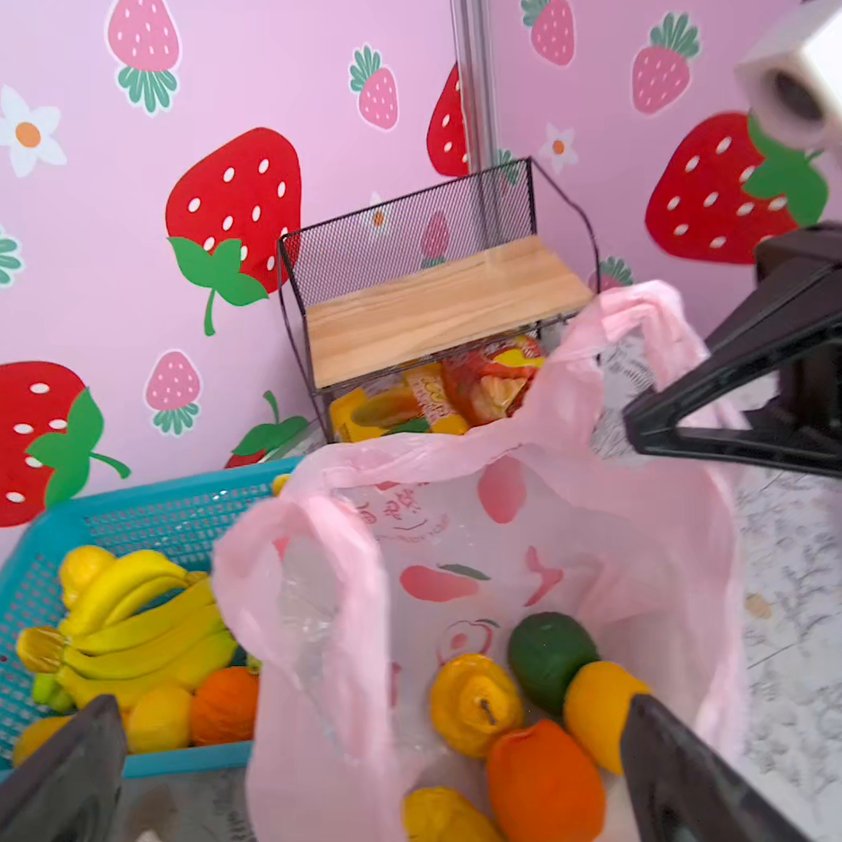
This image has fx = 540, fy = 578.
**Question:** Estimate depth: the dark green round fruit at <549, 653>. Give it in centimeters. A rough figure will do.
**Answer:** 40 centimeters

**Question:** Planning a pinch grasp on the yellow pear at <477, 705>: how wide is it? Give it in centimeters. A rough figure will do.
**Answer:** 7 centimeters

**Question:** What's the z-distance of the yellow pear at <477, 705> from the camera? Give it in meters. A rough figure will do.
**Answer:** 0.38 meters

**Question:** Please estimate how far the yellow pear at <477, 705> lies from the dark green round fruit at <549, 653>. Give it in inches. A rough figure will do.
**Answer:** 3 inches

